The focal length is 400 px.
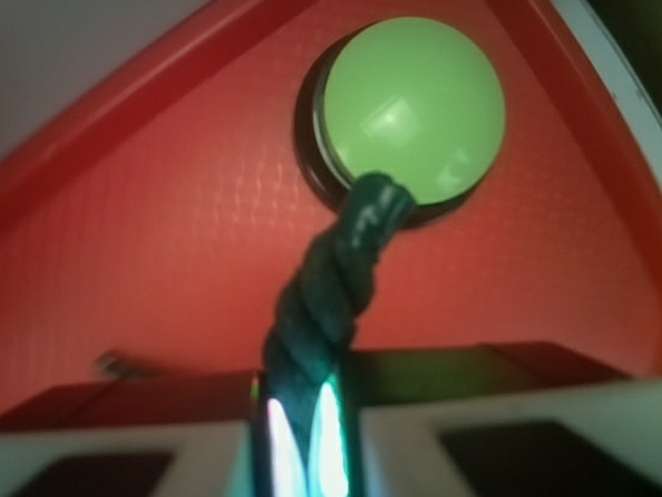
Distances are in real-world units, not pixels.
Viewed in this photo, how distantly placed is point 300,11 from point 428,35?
0.063 metres

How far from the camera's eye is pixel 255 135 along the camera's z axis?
17.8 centimetres

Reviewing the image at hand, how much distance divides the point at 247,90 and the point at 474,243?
0.128 metres

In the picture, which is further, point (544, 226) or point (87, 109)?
point (544, 226)

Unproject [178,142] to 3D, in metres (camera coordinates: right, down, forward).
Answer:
(-0.067, -0.047, 0.173)

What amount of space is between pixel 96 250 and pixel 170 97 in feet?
0.243

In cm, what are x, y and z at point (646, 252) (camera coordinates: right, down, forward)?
(16.9, 0.2, 21.1)

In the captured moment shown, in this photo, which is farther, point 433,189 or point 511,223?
point 511,223

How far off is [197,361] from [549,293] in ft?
0.581

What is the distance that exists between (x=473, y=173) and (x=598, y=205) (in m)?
0.097

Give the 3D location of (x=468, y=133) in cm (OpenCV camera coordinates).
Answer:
(5.3, -4.5, 15.8)

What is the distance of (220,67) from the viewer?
0.573 feet

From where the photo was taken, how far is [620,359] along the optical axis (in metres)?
0.214

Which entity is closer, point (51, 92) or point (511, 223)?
point (51, 92)

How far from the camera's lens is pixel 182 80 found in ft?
0.553

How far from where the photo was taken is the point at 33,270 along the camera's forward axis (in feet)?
0.532

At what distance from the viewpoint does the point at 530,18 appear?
0.187 m

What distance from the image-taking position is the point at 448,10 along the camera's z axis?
0.191 m

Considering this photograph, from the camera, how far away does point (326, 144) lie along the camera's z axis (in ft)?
0.501

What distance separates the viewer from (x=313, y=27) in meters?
0.181

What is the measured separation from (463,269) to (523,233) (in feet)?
0.119
